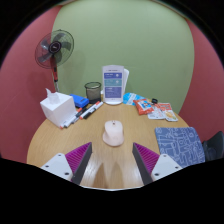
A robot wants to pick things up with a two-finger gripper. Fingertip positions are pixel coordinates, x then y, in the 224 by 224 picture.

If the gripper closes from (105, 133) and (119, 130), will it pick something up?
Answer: No

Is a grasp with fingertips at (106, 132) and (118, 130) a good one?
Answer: No

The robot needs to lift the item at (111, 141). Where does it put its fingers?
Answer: [[100, 134], [124, 132]]

